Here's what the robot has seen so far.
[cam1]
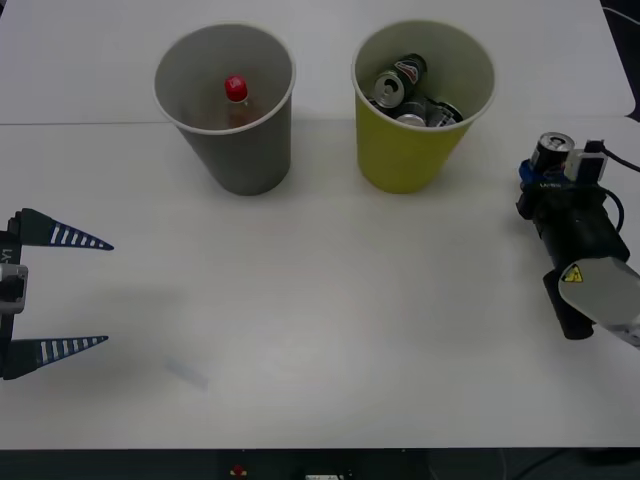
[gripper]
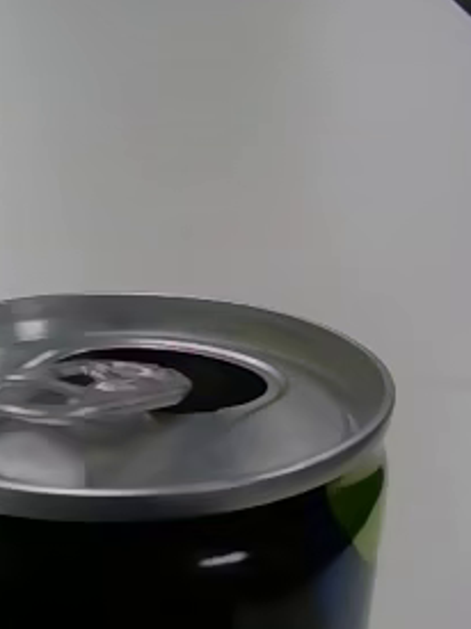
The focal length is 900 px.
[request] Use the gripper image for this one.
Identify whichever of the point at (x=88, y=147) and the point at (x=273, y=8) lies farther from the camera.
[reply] The point at (x=273, y=8).
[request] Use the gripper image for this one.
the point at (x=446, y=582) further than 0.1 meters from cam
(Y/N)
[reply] Y.
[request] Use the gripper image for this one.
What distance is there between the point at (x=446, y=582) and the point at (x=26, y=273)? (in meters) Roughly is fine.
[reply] Approximately 0.17 meters.
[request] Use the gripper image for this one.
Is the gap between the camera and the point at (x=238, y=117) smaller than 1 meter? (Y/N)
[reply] Y.
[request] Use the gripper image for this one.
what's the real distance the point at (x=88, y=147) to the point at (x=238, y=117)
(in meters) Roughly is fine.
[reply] Approximately 0.08 meters.
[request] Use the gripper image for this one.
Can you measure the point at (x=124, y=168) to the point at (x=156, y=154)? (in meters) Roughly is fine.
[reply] Approximately 0.02 meters.
